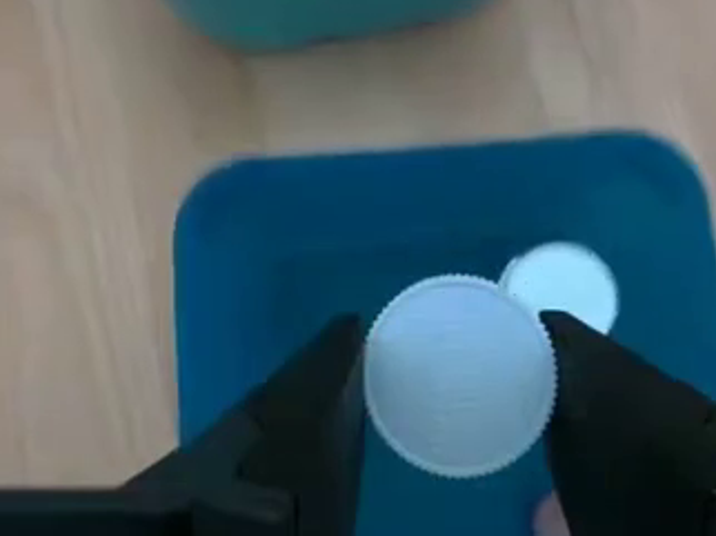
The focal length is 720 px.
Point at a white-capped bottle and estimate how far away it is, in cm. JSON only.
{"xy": [461, 376], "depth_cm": 9.3}
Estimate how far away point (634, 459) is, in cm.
7.1
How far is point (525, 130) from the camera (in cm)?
24.2
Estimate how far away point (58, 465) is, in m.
0.219
